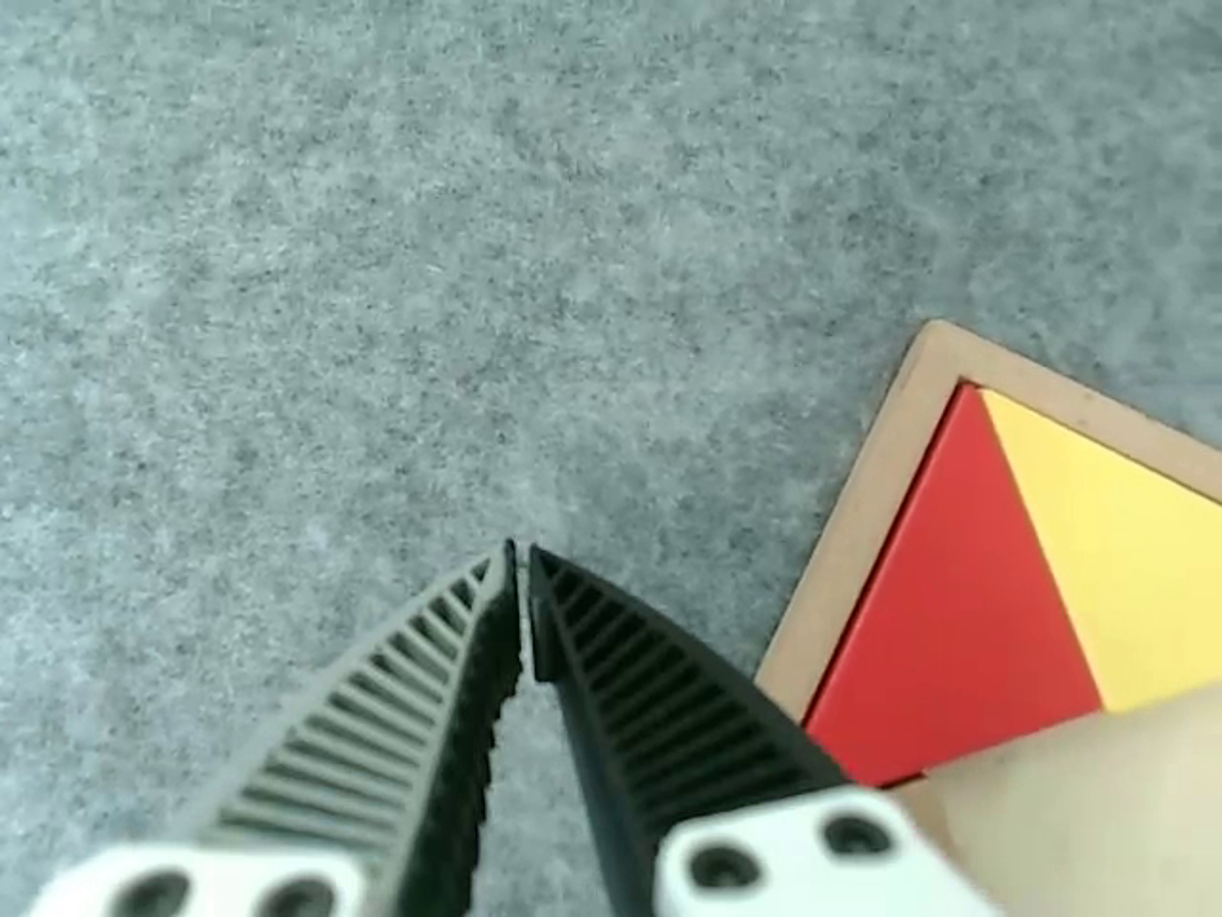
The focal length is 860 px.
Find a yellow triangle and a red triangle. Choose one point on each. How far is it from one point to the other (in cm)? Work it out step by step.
Yellow triangle: at (1131, 539), depth ≈ 17.3 cm
Red triangle: at (957, 660), depth ≈ 16.8 cm
Gap across the image ≈ 4.3 cm
Depth gap = 17.3 - 16.8 = 0.5 cm
Straight-line distance = √(gap across the image² + depth gap²) = √(4.3² + 0.5²) = 4.3 cm
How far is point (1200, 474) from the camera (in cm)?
17.6
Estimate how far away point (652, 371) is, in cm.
18.8
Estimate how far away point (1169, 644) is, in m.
0.17
